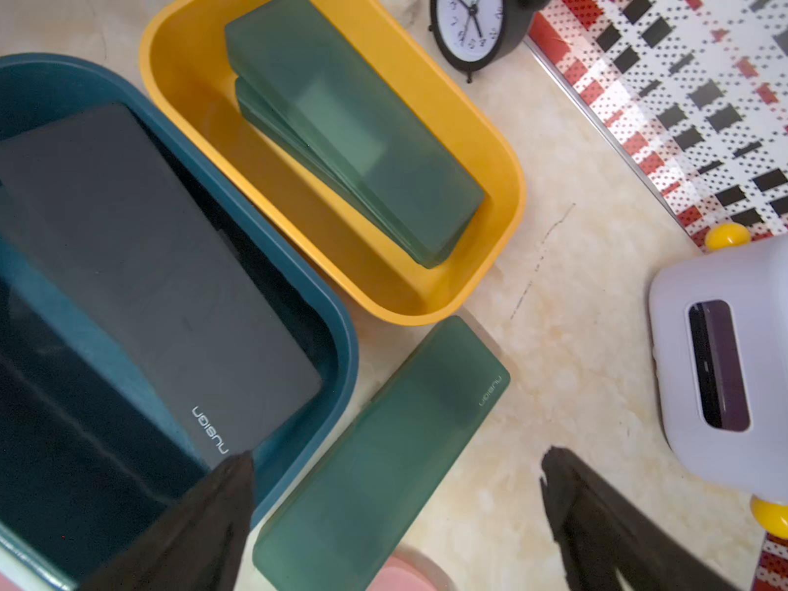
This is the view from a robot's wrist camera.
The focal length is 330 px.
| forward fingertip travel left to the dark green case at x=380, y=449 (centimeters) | 10 |
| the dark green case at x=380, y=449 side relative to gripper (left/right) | left |
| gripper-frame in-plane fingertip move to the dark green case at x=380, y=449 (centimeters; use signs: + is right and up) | [-1, -11] |
